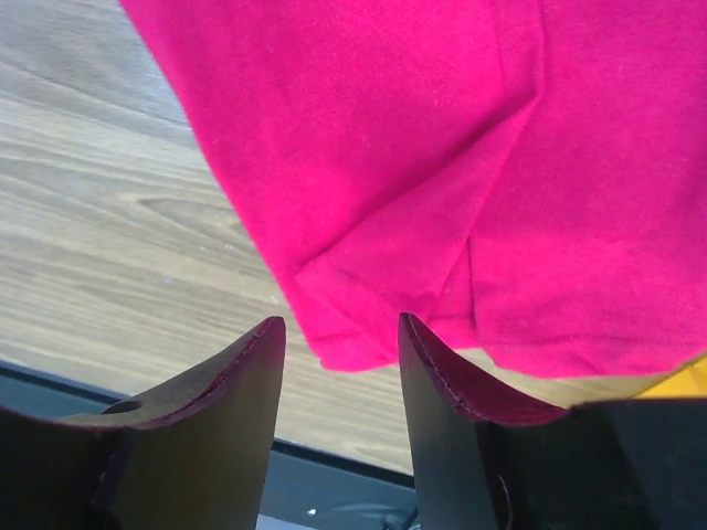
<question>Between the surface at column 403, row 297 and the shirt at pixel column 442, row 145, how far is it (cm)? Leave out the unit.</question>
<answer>7.8</answer>
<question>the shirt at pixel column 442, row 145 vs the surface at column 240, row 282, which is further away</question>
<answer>surface at column 240, row 282</answer>
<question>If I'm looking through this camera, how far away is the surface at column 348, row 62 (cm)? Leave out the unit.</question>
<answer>14.8</answer>
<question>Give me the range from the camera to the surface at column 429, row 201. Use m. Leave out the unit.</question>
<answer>0.178</answer>
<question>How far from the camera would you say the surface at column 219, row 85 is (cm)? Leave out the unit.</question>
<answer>15.6</answer>
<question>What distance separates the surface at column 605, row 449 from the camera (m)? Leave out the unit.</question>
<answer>0.033</answer>
